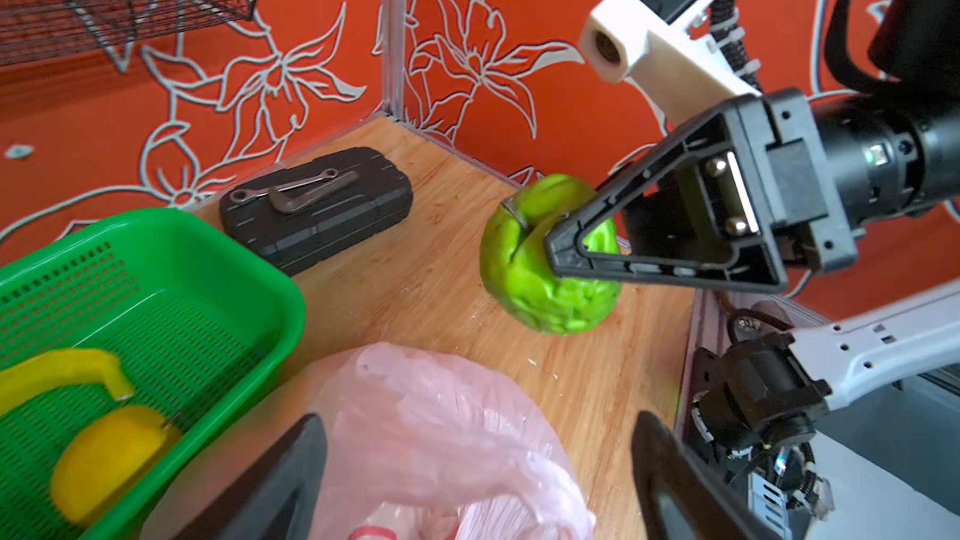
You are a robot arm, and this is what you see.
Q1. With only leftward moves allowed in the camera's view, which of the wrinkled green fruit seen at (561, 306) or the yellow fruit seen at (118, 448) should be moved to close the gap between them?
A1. the wrinkled green fruit

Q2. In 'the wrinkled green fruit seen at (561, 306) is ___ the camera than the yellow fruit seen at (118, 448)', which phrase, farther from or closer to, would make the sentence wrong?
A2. farther from

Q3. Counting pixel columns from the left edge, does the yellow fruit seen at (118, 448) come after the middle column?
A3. no

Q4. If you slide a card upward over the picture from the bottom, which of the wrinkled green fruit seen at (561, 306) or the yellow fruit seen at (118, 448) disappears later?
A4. the wrinkled green fruit

